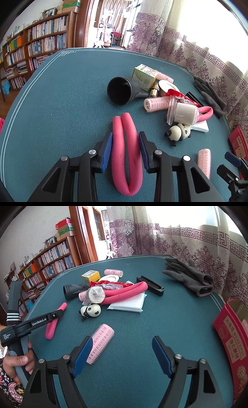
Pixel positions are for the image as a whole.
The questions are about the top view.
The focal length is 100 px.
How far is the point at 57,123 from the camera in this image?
125mm

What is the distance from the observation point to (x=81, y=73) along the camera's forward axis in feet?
0.731

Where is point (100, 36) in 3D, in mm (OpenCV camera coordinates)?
(-934, -2776, 2750)

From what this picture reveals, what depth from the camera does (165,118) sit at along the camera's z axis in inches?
6.90

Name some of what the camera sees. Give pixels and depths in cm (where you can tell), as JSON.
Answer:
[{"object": "clear bag", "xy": [184, 114]}, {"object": "yellow box", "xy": [144, 76], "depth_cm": 20.5}, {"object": "black funnel-shaped nozzle", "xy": [119, 90], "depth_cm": 18.1}, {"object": "green table mat", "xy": [62, 108], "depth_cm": 14.5}, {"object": "folded pink foam roller", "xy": [126, 155]}]

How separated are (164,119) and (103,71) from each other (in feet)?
0.656

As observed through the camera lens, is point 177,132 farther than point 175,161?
Yes

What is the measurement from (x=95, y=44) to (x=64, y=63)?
11.233 ft

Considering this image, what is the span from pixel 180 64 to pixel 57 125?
785 mm

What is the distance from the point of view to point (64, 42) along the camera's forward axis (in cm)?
77.5

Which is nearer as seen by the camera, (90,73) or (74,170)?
(74,170)

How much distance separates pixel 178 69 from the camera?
43.7 centimetres

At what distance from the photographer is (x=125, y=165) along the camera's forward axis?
109mm

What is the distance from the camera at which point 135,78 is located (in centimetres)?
21.9

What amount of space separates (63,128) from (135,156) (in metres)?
0.113

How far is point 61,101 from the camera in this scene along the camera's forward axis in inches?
6.06

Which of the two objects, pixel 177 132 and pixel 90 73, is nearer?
pixel 177 132

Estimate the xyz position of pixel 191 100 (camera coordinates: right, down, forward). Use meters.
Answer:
(0.156, -0.021, 0.187)
